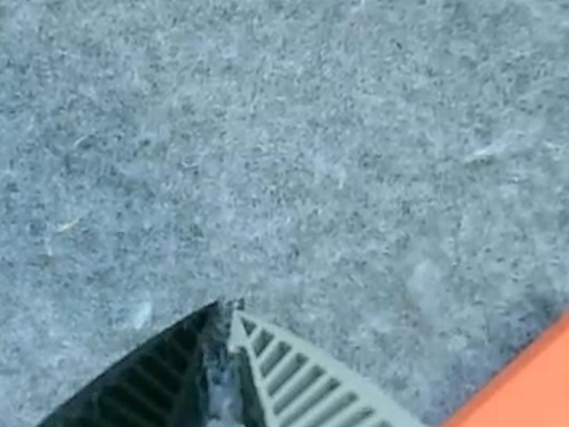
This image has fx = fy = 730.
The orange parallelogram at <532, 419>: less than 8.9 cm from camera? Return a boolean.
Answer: false
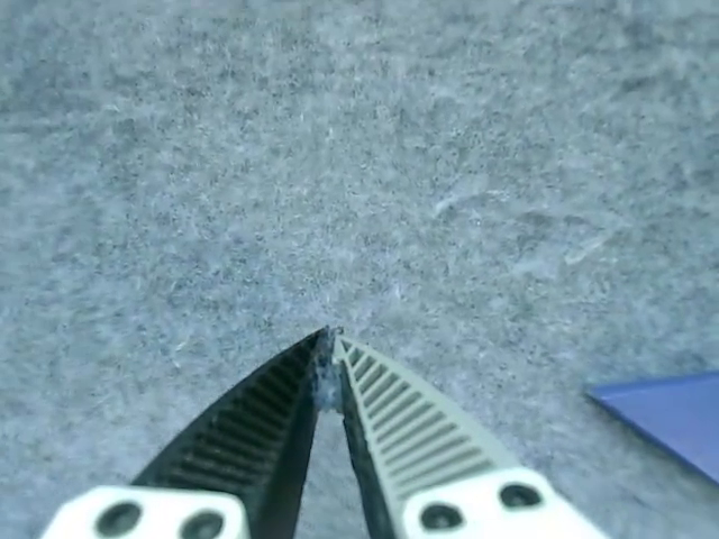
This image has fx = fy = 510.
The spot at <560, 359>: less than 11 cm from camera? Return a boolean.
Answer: false
